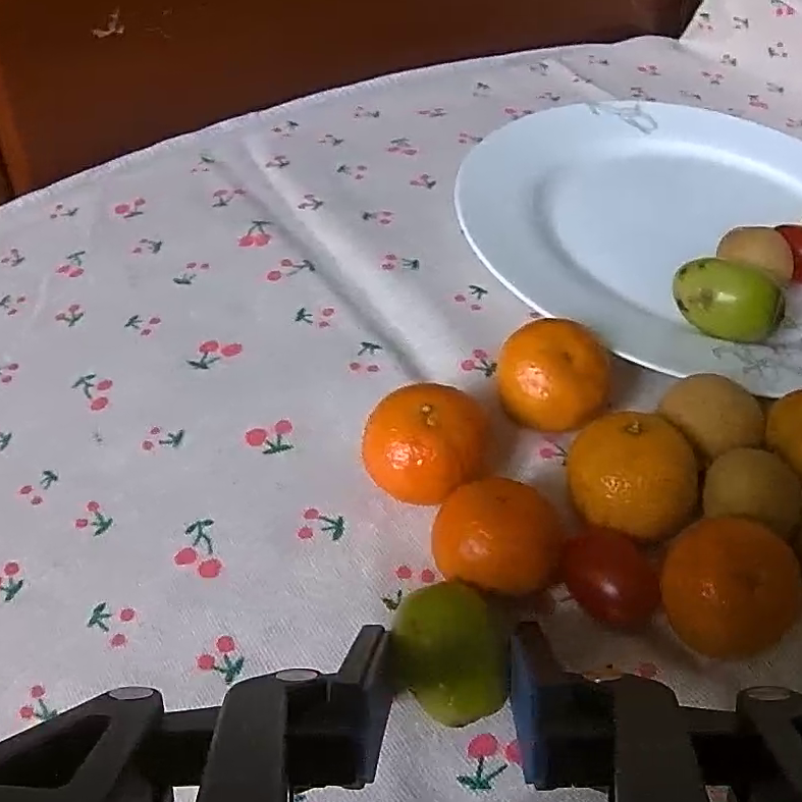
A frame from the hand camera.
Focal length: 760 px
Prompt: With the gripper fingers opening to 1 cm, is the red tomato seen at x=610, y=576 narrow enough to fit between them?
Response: no

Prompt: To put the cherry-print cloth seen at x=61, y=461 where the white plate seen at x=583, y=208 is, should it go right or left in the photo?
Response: right

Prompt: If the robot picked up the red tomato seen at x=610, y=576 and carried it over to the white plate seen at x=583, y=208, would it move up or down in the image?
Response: up

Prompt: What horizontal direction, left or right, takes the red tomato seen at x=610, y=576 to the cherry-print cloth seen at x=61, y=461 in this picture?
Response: left

